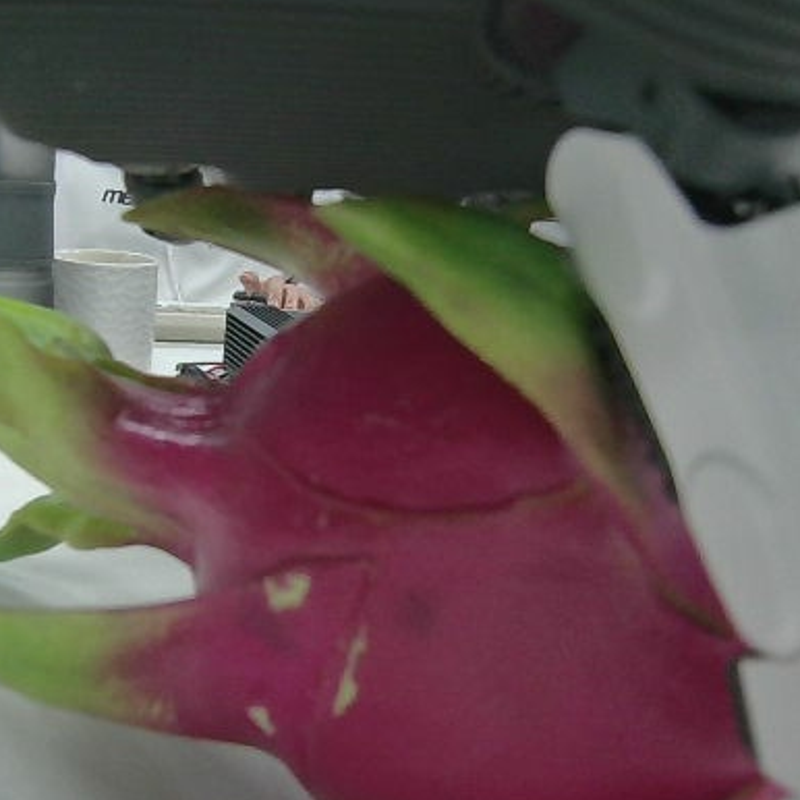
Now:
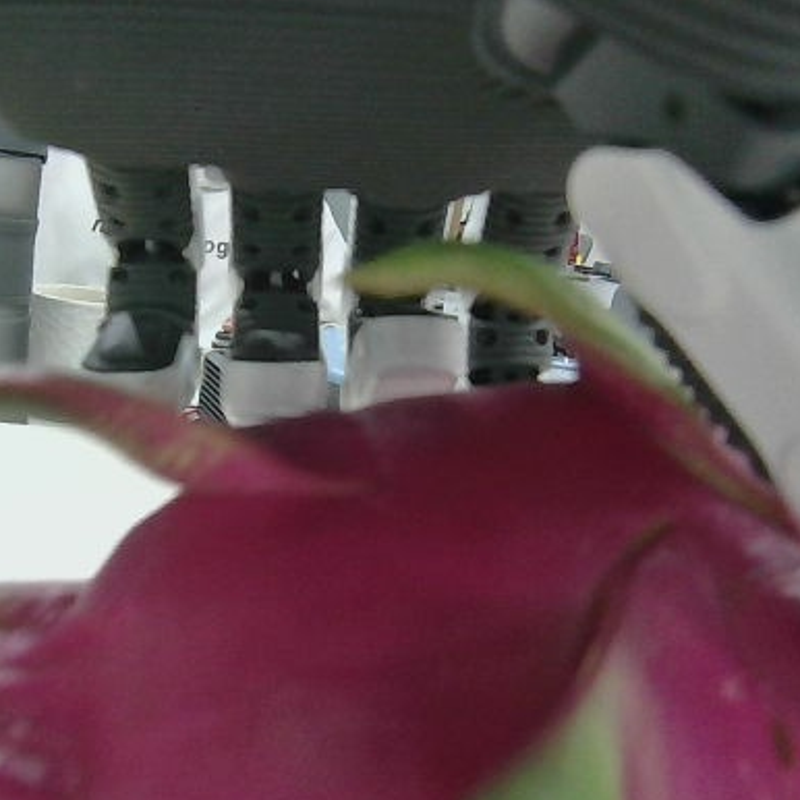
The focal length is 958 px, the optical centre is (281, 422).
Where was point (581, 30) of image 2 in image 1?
on the gripper
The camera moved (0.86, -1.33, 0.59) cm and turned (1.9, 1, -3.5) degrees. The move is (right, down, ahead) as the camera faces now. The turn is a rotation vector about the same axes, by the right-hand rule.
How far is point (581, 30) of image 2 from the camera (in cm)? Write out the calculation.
Same point in image 1: it moves with the camera, so can't triangulate
Estimated depth ~ 7.0 cm
